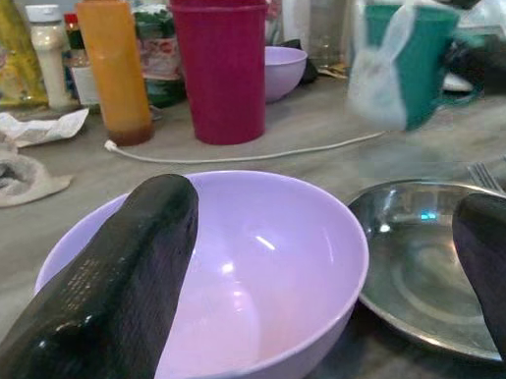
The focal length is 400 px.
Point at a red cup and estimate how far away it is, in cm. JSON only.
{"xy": [220, 39], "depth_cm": 40.4}
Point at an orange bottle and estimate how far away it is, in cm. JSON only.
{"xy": [106, 21], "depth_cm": 39.9}
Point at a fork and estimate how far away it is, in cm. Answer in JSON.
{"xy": [482, 177], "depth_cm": 38.7}
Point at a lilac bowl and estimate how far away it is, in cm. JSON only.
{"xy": [283, 74], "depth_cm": 56.3}
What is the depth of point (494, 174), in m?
0.394
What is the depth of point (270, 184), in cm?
25.0
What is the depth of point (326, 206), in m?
0.234
